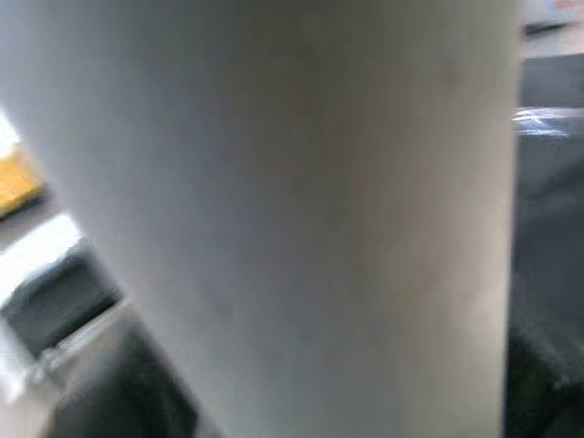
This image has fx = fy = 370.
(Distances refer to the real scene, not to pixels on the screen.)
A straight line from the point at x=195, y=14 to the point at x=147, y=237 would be 1 inch long.
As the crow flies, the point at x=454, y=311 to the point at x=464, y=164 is 1 inch.
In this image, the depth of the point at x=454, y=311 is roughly 2 inches.
